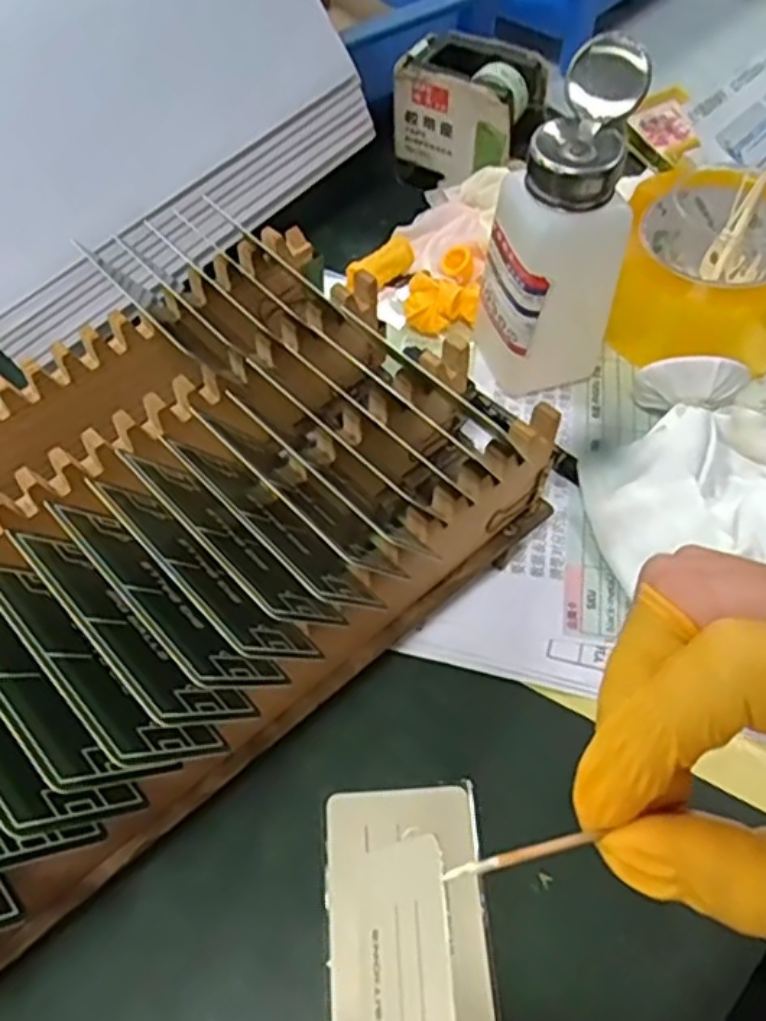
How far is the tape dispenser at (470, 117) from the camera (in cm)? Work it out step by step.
Edge pixels: (392, 105), (546, 105)
Real span ~ 9.5 cm
Span in the image = 546 - 392 = 154 px
Focal length ~ 800 px
Distance = focal length * real span / span in the image = 800 * 9.5 / 154 = 49.4 cm
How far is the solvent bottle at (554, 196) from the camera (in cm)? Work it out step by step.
Edge pixels: (600, 34), (528, 395)
Real span ~ 17.0 cm
Span in the image = sqrt((600 - 528)**2 + (395 - 34)**2) = 368 px
Distance = focal length * real span / span in the image = 800 * 17.0 / 368 = 37.0 cm
